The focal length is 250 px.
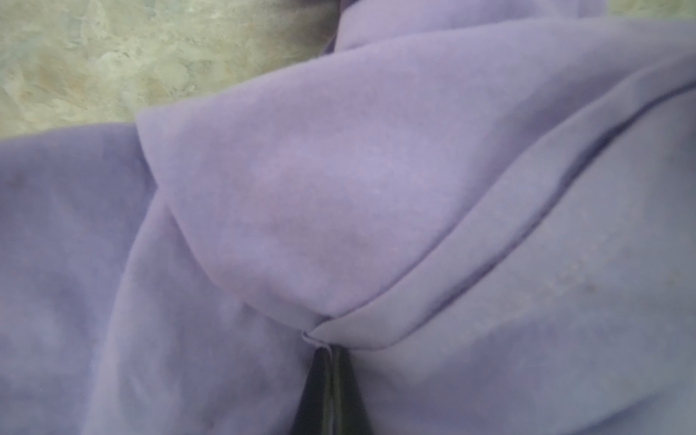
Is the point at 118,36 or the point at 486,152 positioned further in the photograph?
the point at 118,36

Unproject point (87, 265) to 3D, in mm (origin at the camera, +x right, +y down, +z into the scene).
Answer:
(-84, 14, 76)

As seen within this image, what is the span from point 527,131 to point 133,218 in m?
0.118

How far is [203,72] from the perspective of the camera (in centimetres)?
11.9

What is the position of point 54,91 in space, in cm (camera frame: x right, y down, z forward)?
(-13.6, -5.5, 10.8)

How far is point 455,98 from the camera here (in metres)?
0.066

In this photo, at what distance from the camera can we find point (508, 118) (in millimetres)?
66

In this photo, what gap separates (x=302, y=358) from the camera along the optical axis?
0.274 feet

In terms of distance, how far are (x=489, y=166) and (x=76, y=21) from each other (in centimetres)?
19.1

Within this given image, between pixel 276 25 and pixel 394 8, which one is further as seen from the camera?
pixel 276 25

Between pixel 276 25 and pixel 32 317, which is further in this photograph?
pixel 276 25

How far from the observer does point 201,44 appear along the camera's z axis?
121mm

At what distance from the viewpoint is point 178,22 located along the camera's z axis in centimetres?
12.1

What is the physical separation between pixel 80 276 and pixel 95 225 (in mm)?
16

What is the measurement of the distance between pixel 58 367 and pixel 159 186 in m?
0.066

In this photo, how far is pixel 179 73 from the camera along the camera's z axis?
4.61 inches

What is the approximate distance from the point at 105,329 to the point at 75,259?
23 mm

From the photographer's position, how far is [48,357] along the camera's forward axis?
0.239 feet

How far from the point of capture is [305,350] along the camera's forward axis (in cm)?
8.4

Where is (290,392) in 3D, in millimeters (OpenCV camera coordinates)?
(-19, 54, 83)

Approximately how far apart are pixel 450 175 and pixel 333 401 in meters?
0.061
